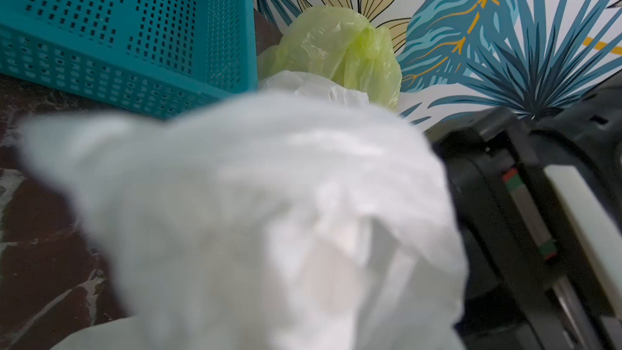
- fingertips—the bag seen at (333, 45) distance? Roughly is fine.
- 44 cm.
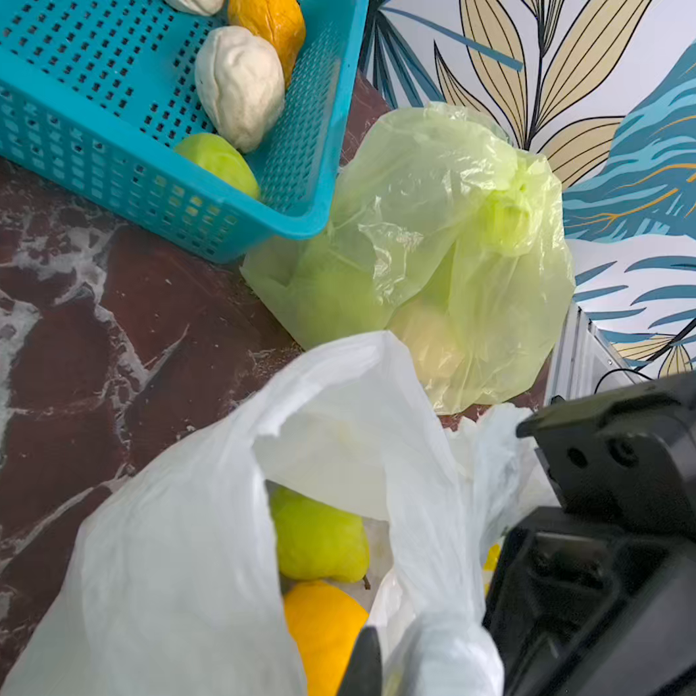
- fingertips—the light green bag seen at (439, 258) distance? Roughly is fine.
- 28 cm.
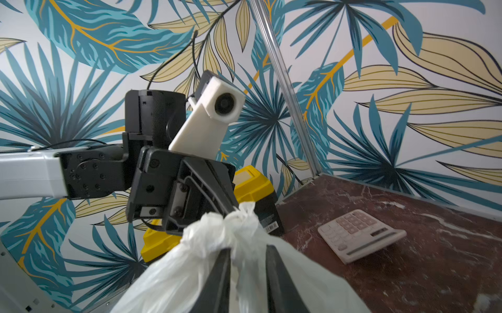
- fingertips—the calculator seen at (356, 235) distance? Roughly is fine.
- 37 cm.
